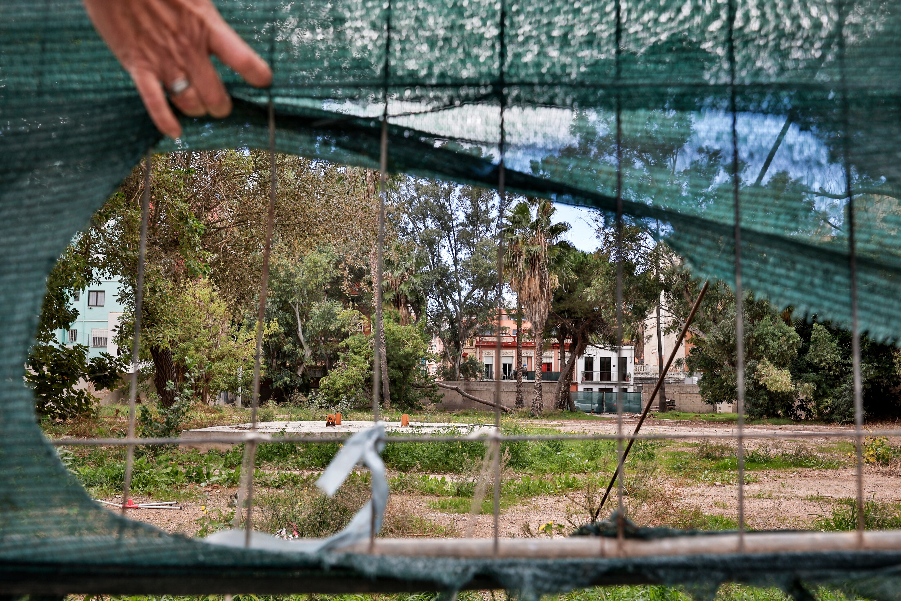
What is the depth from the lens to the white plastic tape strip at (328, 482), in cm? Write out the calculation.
Edge pixels: (208, 542), (382, 421)
Actual size across the view ≈ 43.8 cm
Size in the image = √((382 - 208)² + (542 - 421)²) = 212 px
Focal length ≈ 630 px
Depth = focal length · actual size / size in the image = 630 · 43.8 / 212 = 130.2 cm
